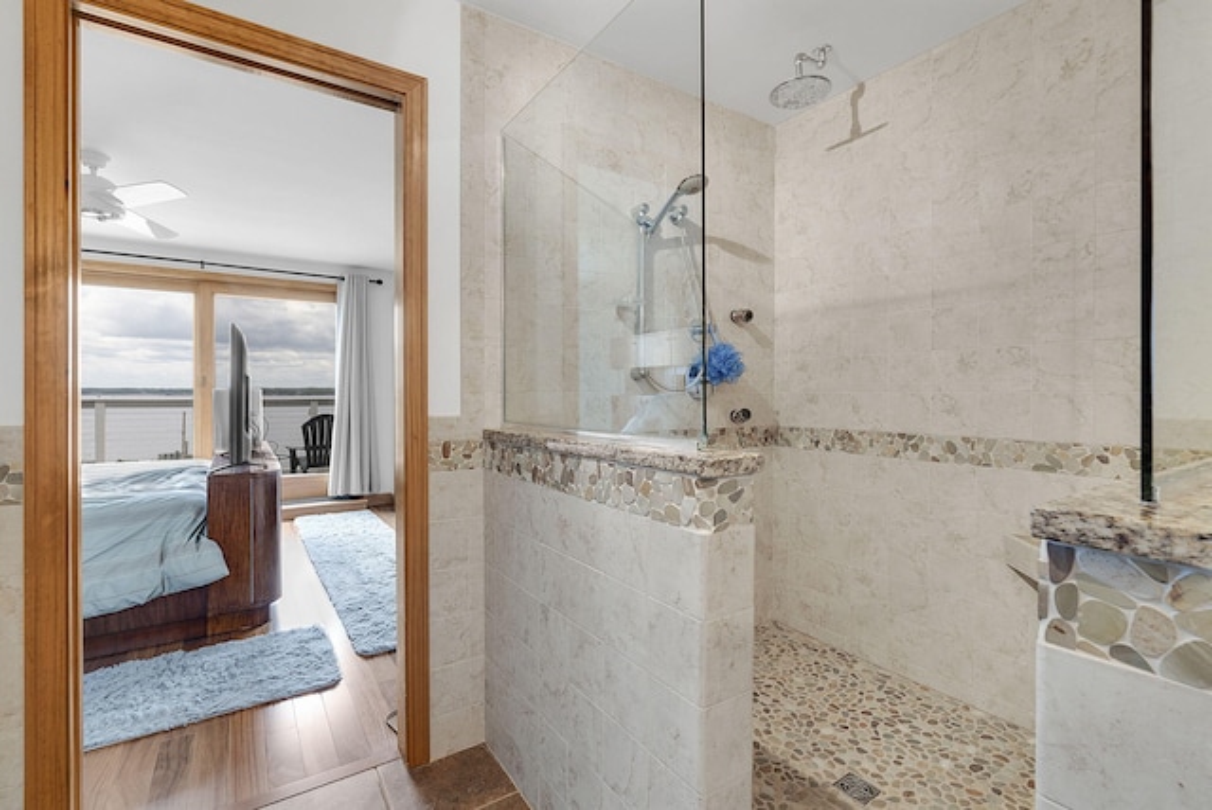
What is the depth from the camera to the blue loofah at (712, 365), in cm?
226.4
